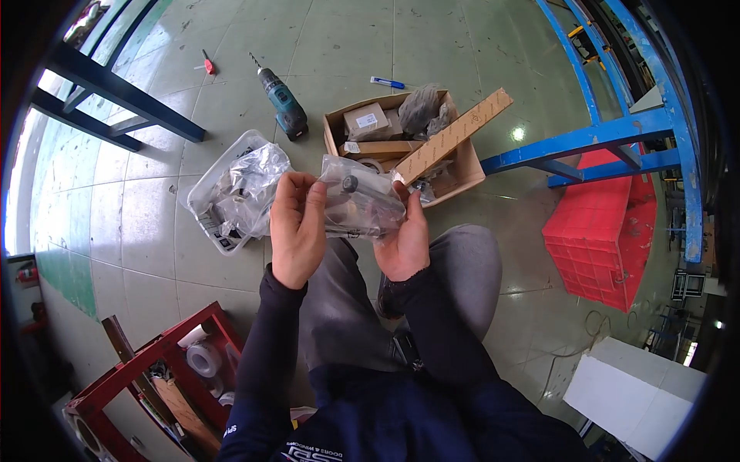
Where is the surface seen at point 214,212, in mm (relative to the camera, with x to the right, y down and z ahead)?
(-530, -68, 677)

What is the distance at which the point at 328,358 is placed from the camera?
1.311ft

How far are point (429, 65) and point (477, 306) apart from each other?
967 mm

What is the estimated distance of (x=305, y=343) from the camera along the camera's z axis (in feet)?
1.40

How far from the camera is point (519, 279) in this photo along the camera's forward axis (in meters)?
0.91

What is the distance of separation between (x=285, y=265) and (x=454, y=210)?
0.75 meters

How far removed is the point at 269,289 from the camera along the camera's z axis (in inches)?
10.01

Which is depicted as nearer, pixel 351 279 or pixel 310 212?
pixel 310 212

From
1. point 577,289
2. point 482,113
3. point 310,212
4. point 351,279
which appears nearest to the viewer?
point 310,212

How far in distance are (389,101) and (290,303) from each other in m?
0.58

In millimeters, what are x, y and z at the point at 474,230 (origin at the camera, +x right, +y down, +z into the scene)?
(163, -3, 352)

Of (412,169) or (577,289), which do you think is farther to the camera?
(577,289)

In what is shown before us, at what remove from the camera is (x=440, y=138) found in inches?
23.85

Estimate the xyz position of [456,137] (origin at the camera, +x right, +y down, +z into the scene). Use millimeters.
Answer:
(238, -268, 598)

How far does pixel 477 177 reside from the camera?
0.64 metres

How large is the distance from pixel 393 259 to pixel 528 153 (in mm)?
569

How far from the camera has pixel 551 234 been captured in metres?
0.81

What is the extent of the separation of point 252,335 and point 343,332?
17.6 cm

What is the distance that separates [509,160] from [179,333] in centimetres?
108.1

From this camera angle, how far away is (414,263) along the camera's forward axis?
32.1 centimetres

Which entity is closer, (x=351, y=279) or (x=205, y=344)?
(x=351, y=279)

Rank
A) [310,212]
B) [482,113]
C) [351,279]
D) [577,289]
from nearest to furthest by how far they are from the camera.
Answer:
[310,212], [351,279], [482,113], [577,289]

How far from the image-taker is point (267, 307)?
26.0 centimetres
